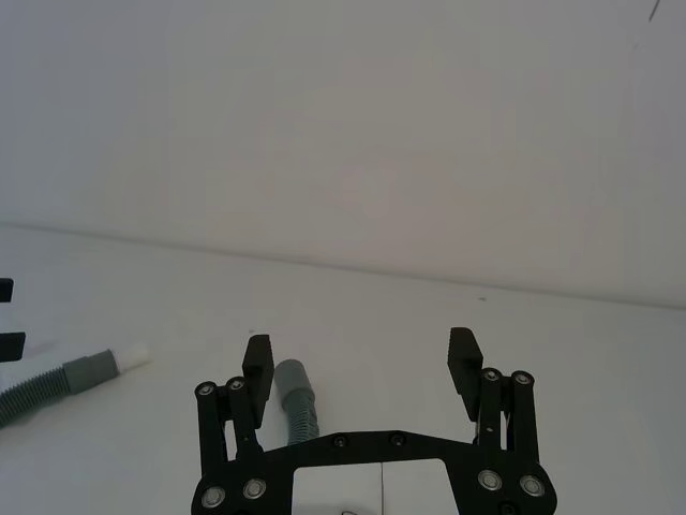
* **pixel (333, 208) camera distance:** 21.6 in
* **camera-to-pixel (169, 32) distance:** 18.6 in
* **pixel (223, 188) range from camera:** 22.1 in
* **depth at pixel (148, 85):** 20.0 in
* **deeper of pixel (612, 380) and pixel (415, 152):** Pixel (415, 152)
